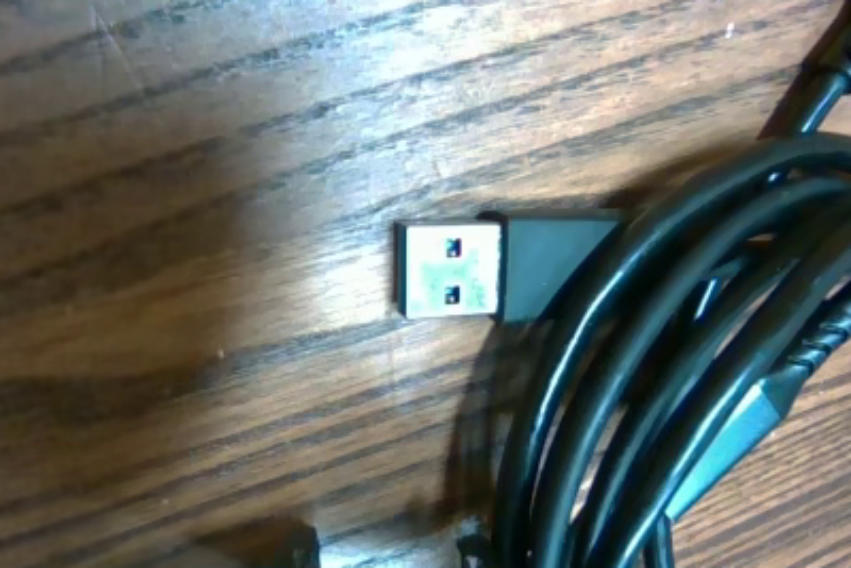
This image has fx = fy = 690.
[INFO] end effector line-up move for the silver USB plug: 0.8 centimeters right and 4.1 centimeters up
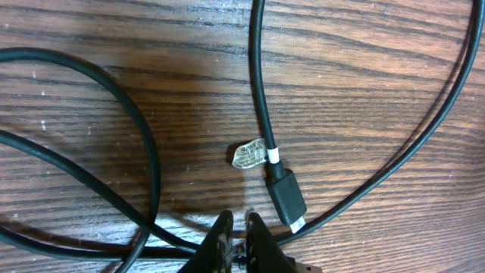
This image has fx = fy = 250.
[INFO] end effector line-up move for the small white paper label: 0.4 centimeters right and 2.4 centimeters up
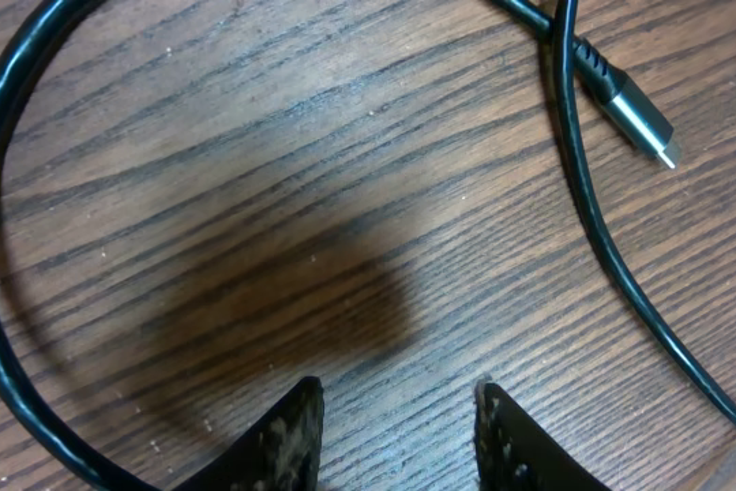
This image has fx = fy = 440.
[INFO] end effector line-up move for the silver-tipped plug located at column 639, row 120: 6.2 centimeters right and 5.1 centimeters up
